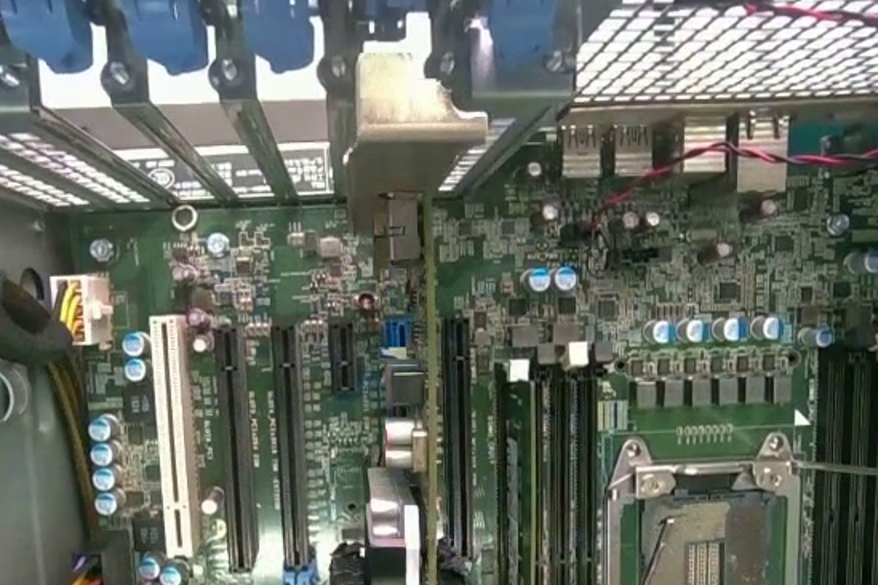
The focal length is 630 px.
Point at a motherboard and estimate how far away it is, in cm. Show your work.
Position in the image: (634, 344)
Endpoints: (86, 373), (818, 400)
Apparent span = √((818 - 86)² + (400 - 373)²) = 732 px
True span ≈ 27.6 cm
Depth = focal length × true span / apparent span = 630 × 27.6 / 732 = 23.8 cm
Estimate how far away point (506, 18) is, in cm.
10.6
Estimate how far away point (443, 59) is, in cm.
11.7
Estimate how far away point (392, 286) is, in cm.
23.0
